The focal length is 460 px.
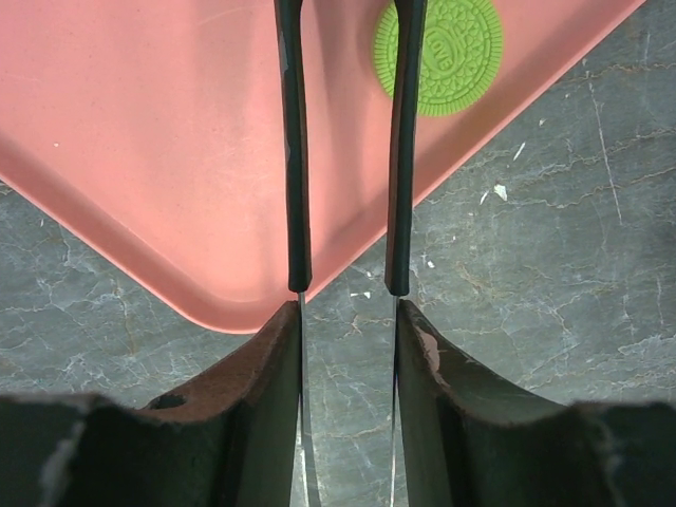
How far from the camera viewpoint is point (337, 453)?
249 millimetres

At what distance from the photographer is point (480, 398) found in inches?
2.93

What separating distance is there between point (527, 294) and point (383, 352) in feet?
0.24

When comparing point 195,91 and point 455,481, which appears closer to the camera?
point 455,481

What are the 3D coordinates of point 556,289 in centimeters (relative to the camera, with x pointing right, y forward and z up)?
(9.9, 20.2, -1.6)

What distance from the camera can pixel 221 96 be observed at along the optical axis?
17.0 cm

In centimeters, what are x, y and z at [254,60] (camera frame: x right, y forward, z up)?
(-3.0, 16.4, 6.9)

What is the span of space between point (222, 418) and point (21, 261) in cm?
19.0

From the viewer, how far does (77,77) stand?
0.17m

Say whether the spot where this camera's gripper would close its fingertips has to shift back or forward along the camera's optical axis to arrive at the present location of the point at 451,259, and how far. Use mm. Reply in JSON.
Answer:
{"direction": "forward", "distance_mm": 49}

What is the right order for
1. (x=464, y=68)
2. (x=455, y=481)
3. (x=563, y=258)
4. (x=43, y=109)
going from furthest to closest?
(x=563, y=258) > (x=43, y=109) > (x=464, y=68) > (x=455, y=481)

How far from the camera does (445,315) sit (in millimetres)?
210

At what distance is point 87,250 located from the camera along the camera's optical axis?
202 mm

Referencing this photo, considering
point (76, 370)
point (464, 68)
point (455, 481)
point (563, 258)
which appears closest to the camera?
point (455, 481)

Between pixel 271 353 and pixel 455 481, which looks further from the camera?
pixel 271 353

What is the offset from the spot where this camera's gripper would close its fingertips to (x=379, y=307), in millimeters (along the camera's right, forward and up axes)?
(16, 60, -6)

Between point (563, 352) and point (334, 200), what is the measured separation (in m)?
0.13

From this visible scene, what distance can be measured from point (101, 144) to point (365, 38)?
108 millimetres

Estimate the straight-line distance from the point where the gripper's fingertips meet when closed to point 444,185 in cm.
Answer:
7.1

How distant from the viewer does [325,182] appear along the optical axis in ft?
0.60

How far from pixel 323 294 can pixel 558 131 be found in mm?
118

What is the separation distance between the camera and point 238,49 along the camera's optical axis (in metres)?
0.16

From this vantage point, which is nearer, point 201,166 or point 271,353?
point 271,353

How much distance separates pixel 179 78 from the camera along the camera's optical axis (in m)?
0.17

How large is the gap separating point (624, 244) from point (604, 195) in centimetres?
2.6

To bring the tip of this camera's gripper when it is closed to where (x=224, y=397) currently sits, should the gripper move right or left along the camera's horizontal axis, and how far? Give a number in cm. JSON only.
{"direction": "left", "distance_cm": 2.3}

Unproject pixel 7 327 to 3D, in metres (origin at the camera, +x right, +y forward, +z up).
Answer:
(-0.157, 0.221, -0.035)
